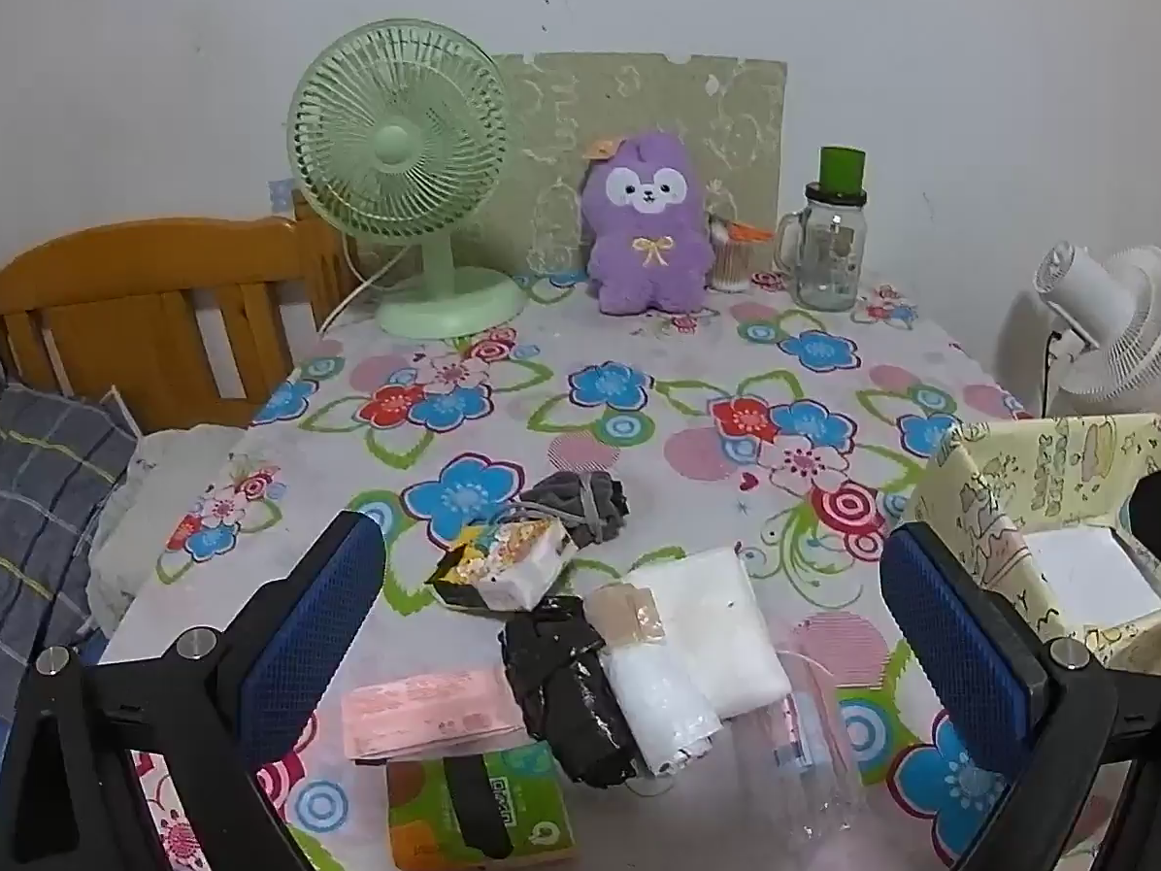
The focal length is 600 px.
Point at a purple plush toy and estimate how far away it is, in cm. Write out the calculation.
Position in the image: (642, 200)
Edge pixels: (594, 230), (705, 218)
Span in the image = sqrt((705 - 594)^2 + (230 - 218)^2) = 112 px
Actual span ≈ 12.6 cm
Depth = focal length * actual span / span in the image = 600 * 12.6 / 112 = 67.5 cm
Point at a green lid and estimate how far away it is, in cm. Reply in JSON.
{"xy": [842, 169], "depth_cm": 60.6}
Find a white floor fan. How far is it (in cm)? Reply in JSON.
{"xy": [1133, 314], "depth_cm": 63.7}
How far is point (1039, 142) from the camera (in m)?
0.73
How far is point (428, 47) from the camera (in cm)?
44.6
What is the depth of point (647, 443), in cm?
44.3
